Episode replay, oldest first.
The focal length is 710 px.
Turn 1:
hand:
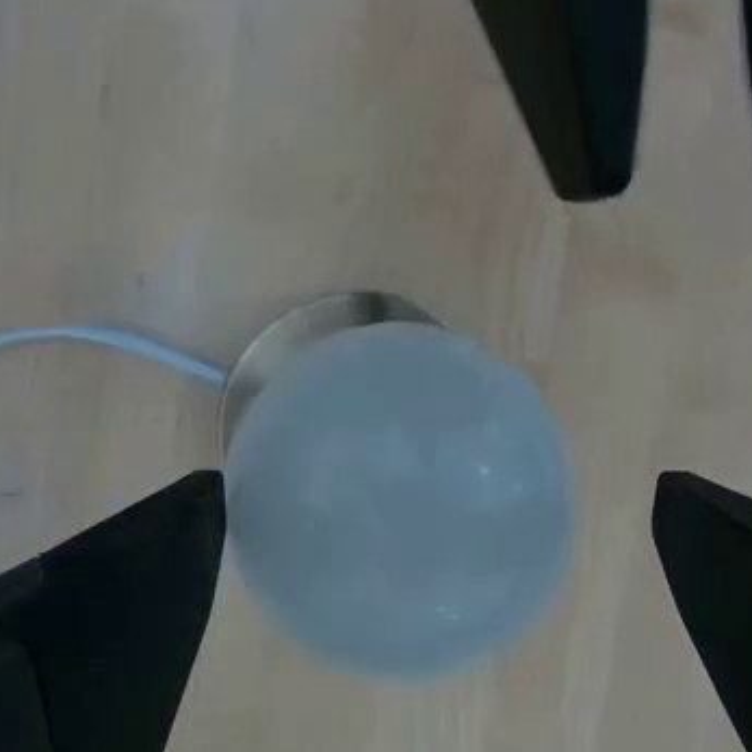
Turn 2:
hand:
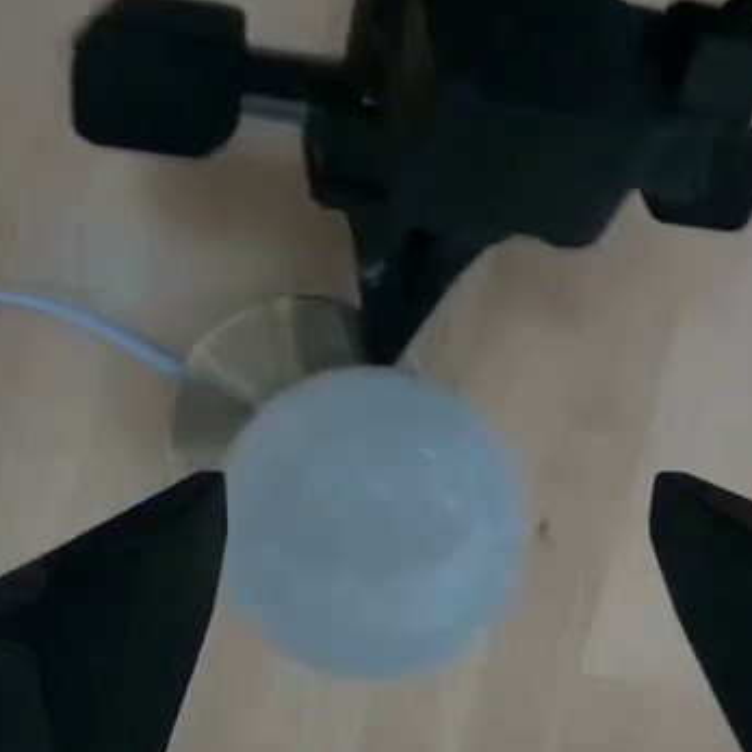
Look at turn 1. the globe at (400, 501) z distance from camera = 110 mm
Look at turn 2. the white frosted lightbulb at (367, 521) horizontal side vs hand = left
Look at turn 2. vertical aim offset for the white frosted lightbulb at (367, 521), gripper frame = 16 mm down
